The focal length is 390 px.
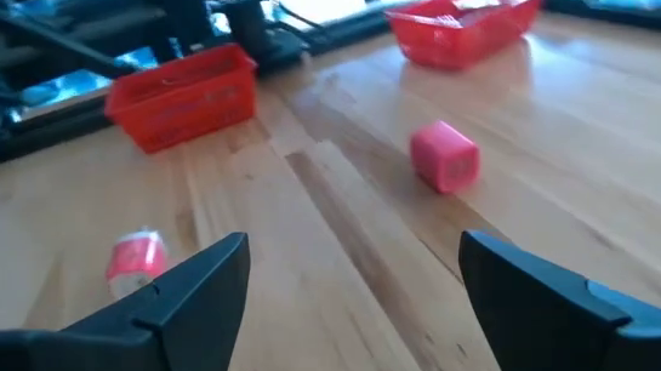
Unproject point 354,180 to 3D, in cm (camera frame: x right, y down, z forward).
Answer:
(1.9, -0.4, 30.9)

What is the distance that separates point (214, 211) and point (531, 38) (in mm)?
412

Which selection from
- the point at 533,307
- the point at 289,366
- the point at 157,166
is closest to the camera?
the point at 533,307

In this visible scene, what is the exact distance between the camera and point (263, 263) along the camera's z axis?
0.26m

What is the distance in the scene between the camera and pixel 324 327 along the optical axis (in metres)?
0.21

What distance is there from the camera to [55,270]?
288 mm

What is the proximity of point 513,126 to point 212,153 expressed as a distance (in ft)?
0.90

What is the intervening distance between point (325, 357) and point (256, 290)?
64mm

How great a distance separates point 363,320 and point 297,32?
46.1 centimetres

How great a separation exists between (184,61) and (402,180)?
318mm

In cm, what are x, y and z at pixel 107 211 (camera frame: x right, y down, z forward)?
(-19.4, 2.3, 33.8)

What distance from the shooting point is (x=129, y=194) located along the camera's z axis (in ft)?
1.16

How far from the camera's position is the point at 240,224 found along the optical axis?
0.956 ft

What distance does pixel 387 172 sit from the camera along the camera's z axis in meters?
0.31

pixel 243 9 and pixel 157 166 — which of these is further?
pixel 243 9

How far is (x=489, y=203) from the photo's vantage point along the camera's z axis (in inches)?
10.27

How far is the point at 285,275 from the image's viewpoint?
244 millimetres

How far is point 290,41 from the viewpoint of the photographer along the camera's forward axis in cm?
53.1

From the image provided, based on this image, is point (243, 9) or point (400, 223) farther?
point (243, 9)

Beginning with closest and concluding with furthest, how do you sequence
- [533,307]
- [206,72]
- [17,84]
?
[533,307] → [206,72] → [17,84]

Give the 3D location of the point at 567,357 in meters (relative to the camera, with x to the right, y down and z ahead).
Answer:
(0.041, 0.030, 0.069)

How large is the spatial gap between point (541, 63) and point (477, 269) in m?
0.39

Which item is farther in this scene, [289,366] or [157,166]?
[157,166]
